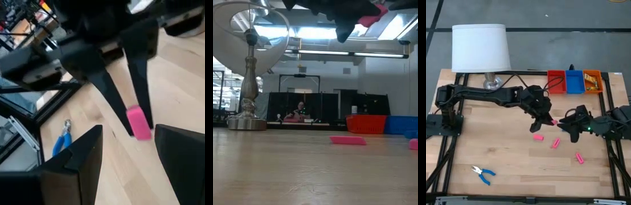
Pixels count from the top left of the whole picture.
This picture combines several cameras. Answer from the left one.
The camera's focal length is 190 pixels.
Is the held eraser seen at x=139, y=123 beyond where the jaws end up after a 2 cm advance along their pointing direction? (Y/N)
Y
